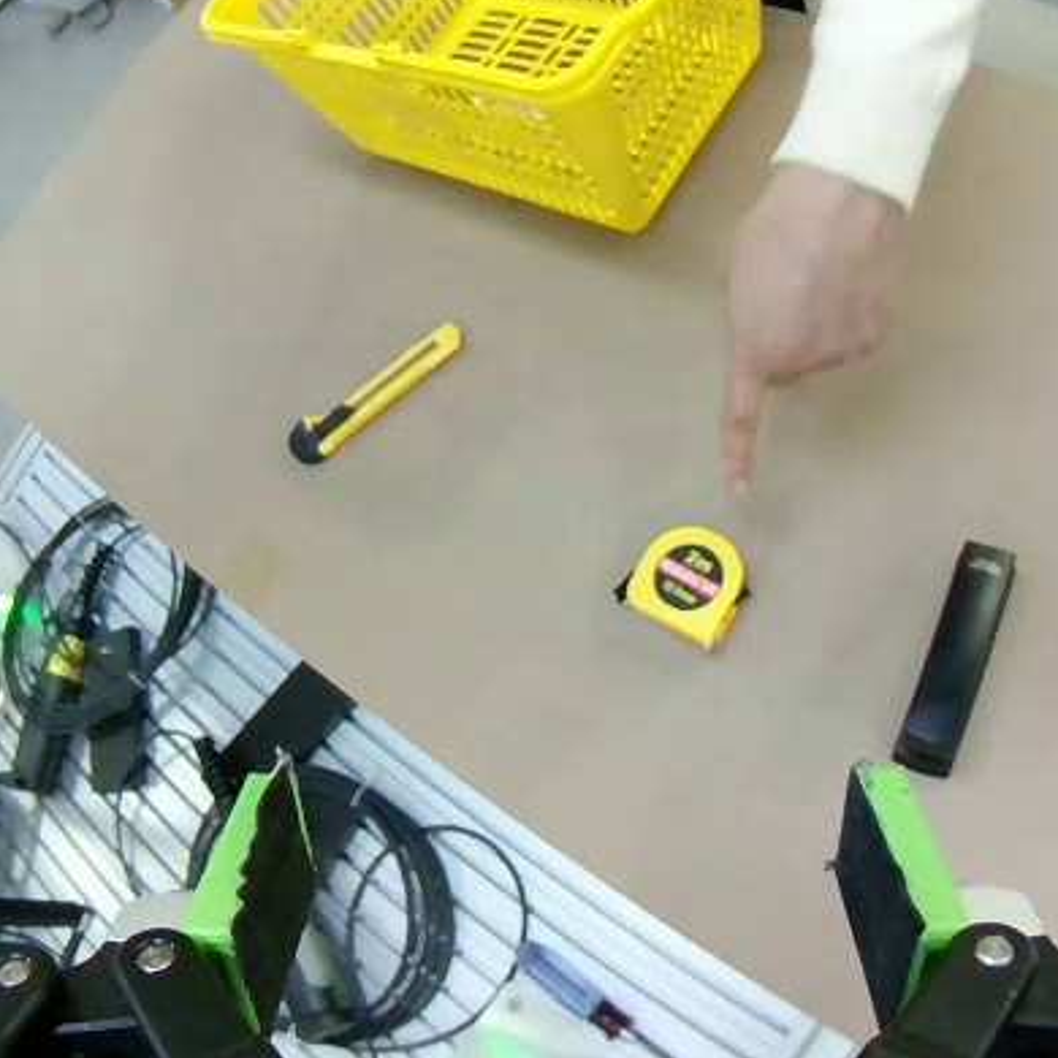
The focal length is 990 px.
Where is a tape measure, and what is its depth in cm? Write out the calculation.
Position in the image: (690, 587)
Endpoints: (644, 552), (737, 608)
Apparent size = sqrt((737 - 644)^2 + (608 - 552)^2) = 109 px
Physical size: about 6.2 cm
Distance = focal length * physical size / apparent size = 990 * 6.2 / 109 = 56.3 cm
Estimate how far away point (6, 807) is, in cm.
84.1
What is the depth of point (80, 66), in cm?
276.0
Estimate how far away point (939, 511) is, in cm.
52.5
